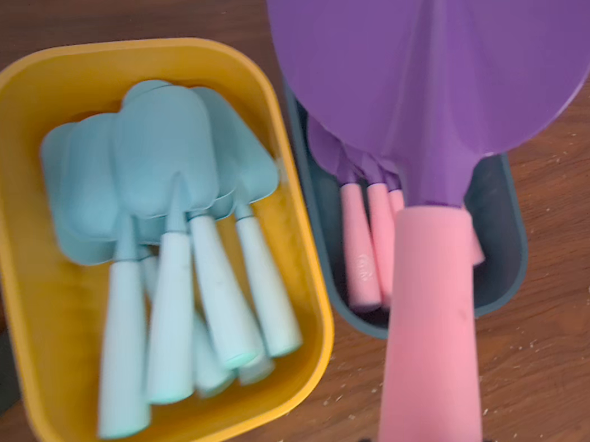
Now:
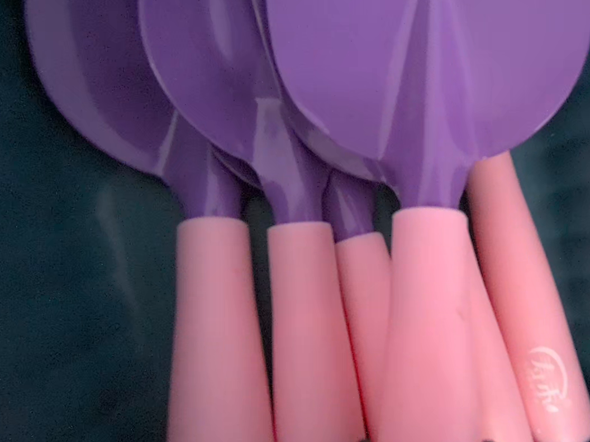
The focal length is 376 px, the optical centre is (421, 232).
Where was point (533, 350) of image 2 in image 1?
[456, 222]
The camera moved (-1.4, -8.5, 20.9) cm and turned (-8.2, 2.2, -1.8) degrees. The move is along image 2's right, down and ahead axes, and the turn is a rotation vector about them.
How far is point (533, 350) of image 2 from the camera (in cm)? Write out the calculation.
In image 1: (456, 222)
Lens distortion: small, but non-square pixels can throw off triangulation
Estimated depth ~ 10.9 cm
